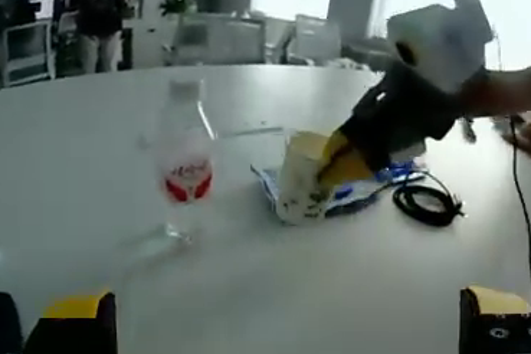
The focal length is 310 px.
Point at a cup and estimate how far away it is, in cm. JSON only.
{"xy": [302, 200], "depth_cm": 29.0}
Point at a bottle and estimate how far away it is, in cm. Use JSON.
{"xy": [184, 135], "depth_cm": 25.6}
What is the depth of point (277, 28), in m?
3.894
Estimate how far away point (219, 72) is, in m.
1.004
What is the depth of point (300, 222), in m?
0.310
